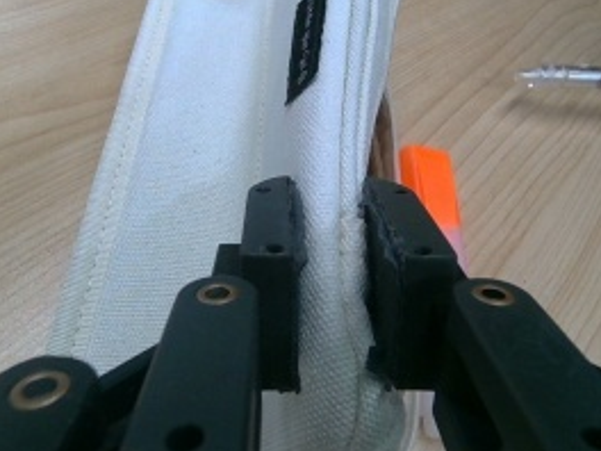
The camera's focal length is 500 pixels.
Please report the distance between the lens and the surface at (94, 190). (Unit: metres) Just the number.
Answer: 0.18
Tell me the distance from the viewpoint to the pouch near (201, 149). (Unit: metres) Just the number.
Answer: 0.19
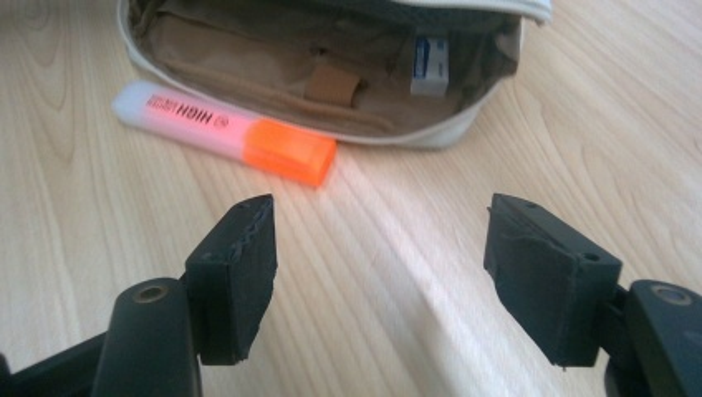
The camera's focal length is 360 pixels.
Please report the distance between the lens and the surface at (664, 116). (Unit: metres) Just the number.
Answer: 0.19
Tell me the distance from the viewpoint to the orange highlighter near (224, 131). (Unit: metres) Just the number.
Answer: 0.18
